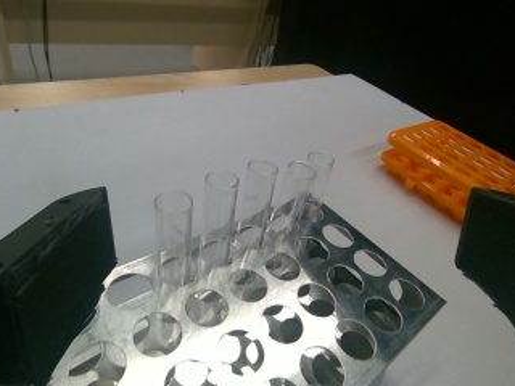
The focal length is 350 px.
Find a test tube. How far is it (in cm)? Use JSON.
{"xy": [261, 171], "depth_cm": 17.1}
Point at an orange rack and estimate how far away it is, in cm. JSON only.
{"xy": [443, 164], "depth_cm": 37.1}
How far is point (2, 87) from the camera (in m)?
0.426
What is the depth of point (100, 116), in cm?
38.9
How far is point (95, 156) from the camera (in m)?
0.332
